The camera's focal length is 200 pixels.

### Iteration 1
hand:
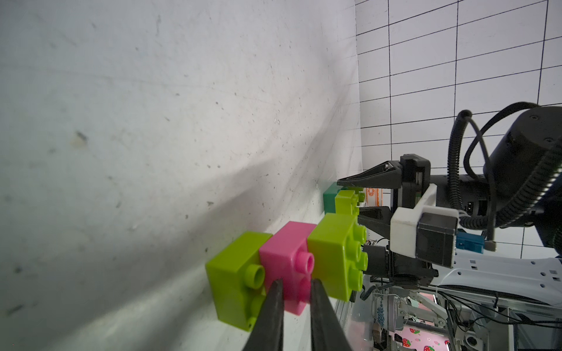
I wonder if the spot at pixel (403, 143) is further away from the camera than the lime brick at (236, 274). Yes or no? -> Yes.
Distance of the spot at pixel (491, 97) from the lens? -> Approx. 51.3 cm.

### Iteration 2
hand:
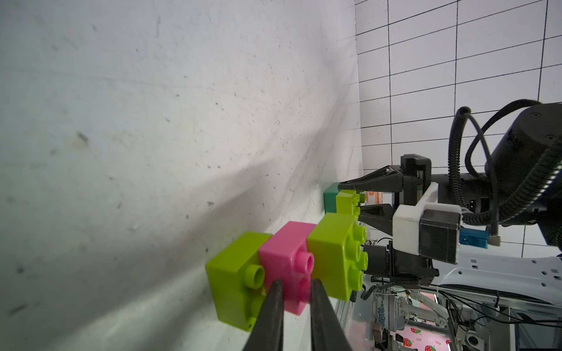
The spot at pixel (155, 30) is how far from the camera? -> Approx. 7.2 cm.
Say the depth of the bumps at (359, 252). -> Approx. 10.3 cm.

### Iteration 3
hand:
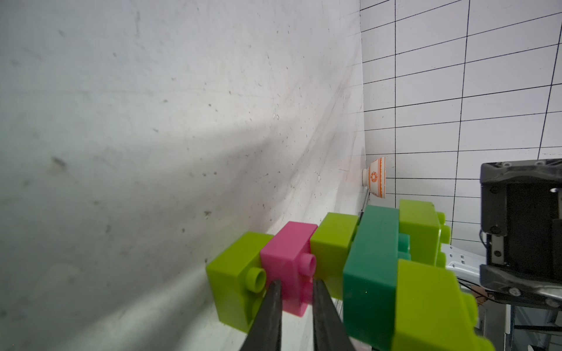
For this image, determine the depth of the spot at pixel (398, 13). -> Approx. 54.7 cm.

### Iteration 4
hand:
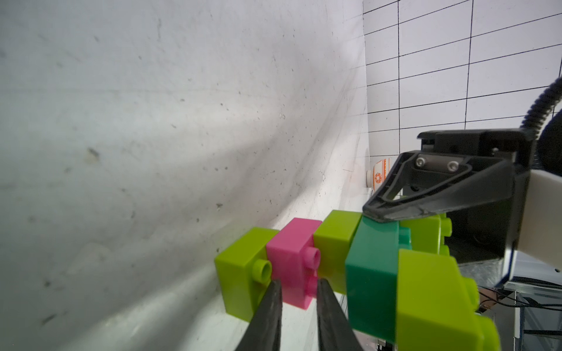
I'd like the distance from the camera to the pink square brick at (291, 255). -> Approx. 8.9 cm.
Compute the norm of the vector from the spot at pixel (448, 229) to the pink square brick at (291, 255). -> Approx. 9.9 cm.
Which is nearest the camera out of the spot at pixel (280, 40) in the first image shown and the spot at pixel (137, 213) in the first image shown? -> The spot at pixel (137, 213) in the first image shown.
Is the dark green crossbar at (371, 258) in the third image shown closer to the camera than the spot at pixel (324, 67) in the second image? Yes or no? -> Yes.
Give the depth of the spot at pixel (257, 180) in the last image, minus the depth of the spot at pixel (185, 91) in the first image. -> 3.8 cm.
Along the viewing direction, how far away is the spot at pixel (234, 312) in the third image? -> Approx. 8.9 cm.
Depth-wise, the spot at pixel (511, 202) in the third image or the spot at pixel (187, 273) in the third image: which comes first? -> The spot at pixel (187, 273) in the third image.
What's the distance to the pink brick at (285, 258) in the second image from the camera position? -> Approx. 8.9 cm.
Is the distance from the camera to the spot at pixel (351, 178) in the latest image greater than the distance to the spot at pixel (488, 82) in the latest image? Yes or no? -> No.
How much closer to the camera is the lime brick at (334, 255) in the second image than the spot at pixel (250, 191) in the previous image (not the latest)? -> 2.1 cm.
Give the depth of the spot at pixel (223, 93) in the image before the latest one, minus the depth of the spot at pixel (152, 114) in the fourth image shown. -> 3.1 cm.
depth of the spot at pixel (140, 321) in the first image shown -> Approx. 6.8 cm.
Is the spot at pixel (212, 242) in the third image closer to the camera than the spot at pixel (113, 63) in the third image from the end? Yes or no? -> No.
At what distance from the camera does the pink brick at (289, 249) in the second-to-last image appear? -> Approx. 9.2 cm.
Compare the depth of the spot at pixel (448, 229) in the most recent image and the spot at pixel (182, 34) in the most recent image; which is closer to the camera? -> The spot at pixel (182, 34) in the most recent image.
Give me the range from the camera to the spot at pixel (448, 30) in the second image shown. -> Approx. 52.6 cm.
